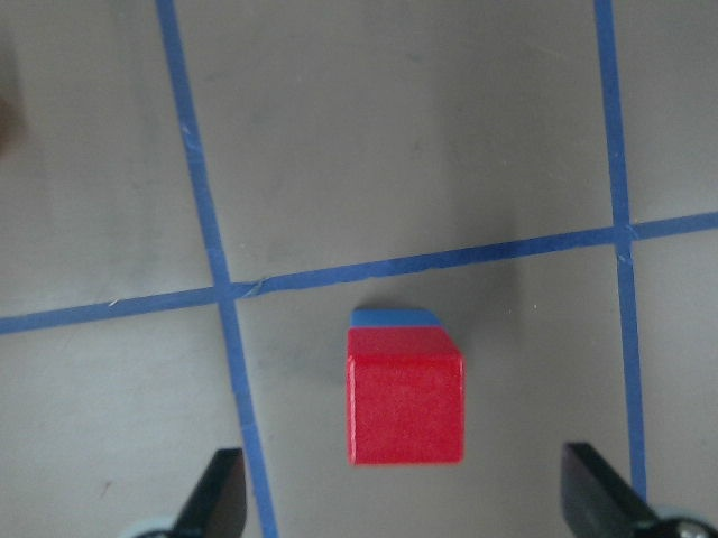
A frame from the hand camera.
**Question:** What's the range from the camera to the spot at (x=125, y=204)? I need it in inches. Leave out the unit.
**Answer:** 11.6

**Question:** Now find how far the spot at (x=425, y=436) is from the spot at (x=125, y=204). I need it in inches. Leave out the unit.
**Answer:** 8.2

**Question:** Of the spot at (x=344, y=202) and the spot at (x=425, y=436), is the latter farther from the camera?
**Answer:** no

**Question:** What depth would a depth sensor at the camera report for the spot at (x=295, y=498)? I need it in inches. Leave out the unit.
**Answer:** 12.8

**Question:** What depth would a depth sensor at the camera report for the spot at (x=248, y=270)? I need it in inches. Leave out the unit.
**Answer:** 11.9

**Question:** The spot at (x=172, y=258) closer than 5.6 inches to the lens?
**Answer:** no

**Question:** What's the camera's distance to the spot at (x=370, y=85)? I need it in inches. Leave out the unit.
**Answer:** 11.3

**Question:** How far is the spot at (x=248, y=270) away from the spot at (x=172, y=258)? I need it in inches. Leave out the unit.
**Answer:** 1.7

